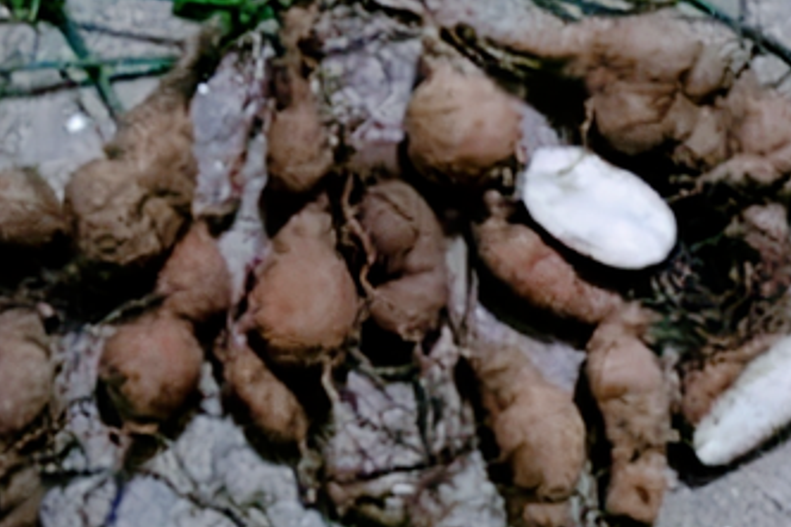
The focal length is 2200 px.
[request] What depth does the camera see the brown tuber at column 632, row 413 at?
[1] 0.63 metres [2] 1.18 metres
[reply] [1] 0.63 metres
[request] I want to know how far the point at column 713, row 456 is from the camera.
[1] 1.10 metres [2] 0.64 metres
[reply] [2] 0.64 metres
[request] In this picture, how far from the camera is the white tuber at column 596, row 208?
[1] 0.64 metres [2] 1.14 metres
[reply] [1] 0.64 metres
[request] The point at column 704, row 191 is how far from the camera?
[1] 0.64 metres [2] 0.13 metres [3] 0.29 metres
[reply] [1] 0.64 metres
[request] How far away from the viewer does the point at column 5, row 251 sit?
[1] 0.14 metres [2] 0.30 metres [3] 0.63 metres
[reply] [3] 0.63 metres
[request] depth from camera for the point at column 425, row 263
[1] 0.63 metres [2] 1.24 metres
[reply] [1] 0.63 metres
